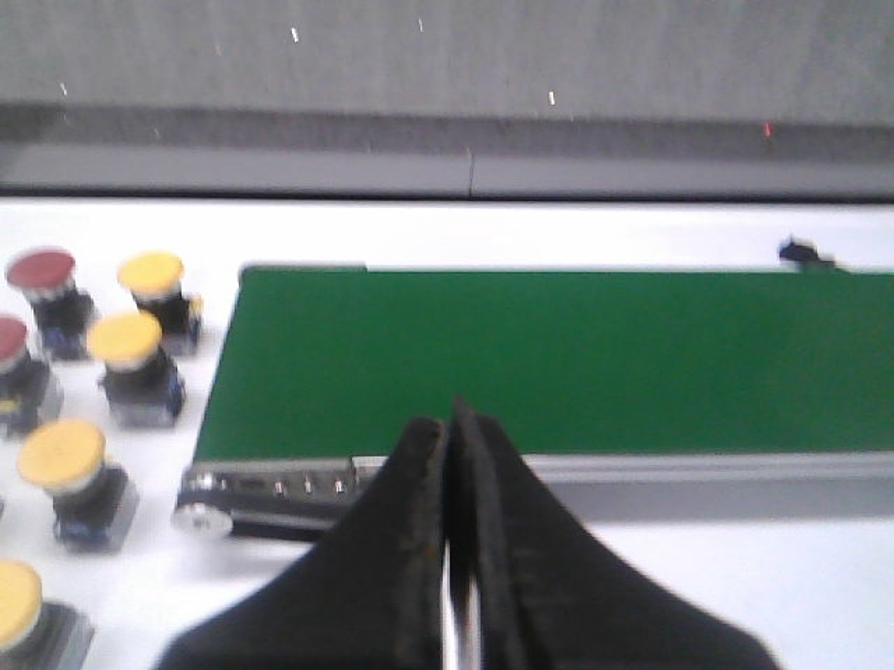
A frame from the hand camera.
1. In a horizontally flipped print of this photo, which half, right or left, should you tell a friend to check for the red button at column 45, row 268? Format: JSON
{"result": "right"}
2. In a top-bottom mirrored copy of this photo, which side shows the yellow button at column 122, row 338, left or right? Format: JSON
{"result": "left"}
